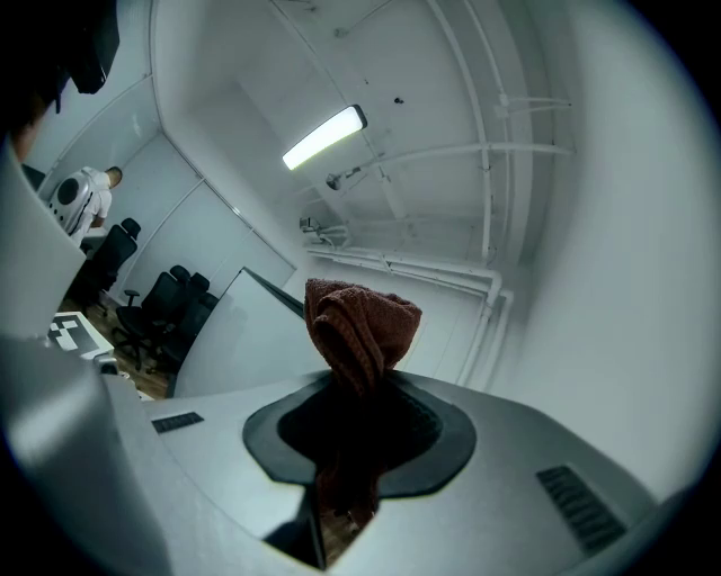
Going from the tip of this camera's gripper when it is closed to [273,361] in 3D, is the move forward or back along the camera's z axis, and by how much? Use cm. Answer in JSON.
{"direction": "forward", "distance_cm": 11.3}

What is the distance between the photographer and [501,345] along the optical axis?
135.6cm

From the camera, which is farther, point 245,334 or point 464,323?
point 464,323

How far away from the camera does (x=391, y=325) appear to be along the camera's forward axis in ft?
0.320

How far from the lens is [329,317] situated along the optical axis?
79 millimetres

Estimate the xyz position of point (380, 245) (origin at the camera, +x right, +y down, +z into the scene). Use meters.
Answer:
(0.295, -0.668, 2.802)

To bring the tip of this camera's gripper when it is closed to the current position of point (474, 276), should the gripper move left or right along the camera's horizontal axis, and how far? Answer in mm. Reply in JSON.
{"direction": "right", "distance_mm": 1157}

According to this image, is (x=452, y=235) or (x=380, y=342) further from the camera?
(x=452, y=235)

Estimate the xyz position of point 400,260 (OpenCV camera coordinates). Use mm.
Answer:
(445, -296, 1962)

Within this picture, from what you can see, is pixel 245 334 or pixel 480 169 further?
pixel 480 169

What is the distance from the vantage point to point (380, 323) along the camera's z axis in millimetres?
95

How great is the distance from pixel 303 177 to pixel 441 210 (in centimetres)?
250.3

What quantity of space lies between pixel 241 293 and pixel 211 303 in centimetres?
201.8

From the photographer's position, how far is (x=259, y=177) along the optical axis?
2.463 m

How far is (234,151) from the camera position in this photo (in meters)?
2.012

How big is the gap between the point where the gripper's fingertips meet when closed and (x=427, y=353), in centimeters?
180.5

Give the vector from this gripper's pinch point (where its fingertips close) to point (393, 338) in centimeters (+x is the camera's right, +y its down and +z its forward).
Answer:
(2.6, -2.2, -0.8)

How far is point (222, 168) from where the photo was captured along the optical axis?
1998 mm

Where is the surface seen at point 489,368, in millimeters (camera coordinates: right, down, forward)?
(1167, 765, 1267)

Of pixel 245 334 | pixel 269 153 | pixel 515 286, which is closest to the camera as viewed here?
pixel 245 334

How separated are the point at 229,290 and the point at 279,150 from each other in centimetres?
309.9

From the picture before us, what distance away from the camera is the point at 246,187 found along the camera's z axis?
2.380 meters

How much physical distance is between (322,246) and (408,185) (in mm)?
1926

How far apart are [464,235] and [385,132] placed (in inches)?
62.53

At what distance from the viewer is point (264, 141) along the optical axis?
2.246m

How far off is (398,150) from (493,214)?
1284 millimetres

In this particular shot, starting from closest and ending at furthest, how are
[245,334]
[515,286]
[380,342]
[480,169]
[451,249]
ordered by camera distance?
1. [380,342]
2. [245,334]
3. [480,169]
4. [515,286]
5. [451,249]
